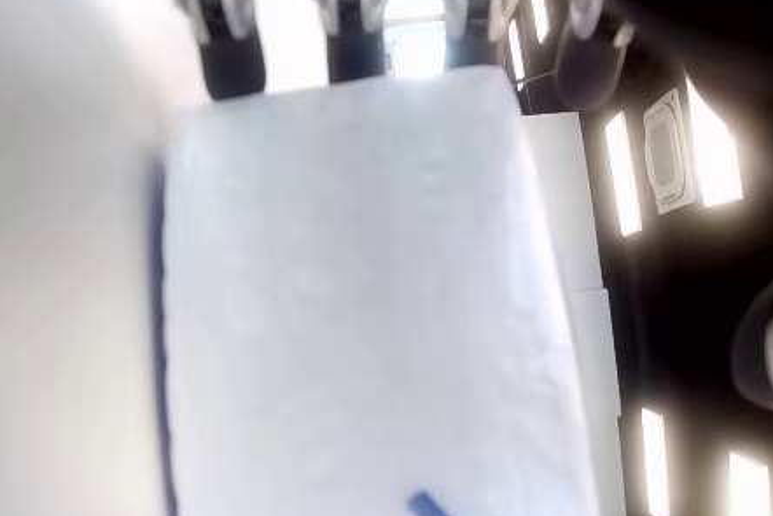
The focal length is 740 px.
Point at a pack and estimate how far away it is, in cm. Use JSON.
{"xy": [375, 369], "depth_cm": 11.1}
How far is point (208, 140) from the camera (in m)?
0.118
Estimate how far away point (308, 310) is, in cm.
11.3
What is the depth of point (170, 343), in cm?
11.1
